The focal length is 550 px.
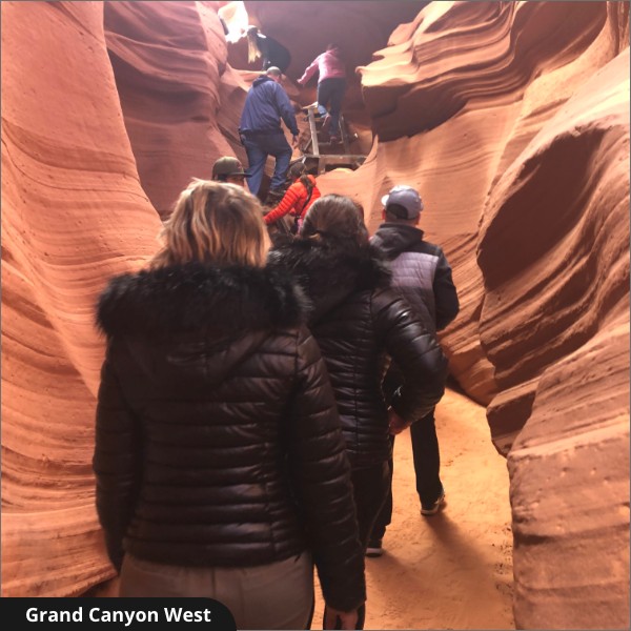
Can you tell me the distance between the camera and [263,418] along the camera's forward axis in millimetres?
1358

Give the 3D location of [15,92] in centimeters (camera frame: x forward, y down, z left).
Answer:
(274, -112, 151)

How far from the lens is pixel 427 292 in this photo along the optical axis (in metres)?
2.76

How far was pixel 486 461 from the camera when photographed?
4.12 m

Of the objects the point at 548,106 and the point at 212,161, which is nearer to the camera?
the point at 548,106

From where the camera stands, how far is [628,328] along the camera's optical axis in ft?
5.49

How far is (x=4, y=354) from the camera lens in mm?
2172

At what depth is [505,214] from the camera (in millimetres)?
2906

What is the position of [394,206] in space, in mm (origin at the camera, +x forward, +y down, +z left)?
(2811, -560, -408)

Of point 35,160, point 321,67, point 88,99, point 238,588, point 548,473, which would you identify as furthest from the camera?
point 321,67

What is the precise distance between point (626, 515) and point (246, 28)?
1181 centimetres

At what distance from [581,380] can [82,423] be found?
212 cm

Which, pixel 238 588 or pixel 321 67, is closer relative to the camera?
pixel 238 588

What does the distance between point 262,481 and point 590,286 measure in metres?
1.69

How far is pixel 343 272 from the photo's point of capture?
201 centimetres

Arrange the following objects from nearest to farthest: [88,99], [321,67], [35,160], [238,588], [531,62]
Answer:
[238,588] < [35,160] < [88,99] < [531,62] < [321,67]

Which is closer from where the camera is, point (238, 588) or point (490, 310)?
point (238, 588)

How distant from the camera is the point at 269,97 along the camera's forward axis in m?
7.41

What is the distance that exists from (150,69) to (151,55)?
0.23 m

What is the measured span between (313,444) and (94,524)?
1495 mm

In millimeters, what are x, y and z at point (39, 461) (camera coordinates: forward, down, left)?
(2277, 607, 1150)

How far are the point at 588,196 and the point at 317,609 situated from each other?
7.59 feet

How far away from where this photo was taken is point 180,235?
4.65ft
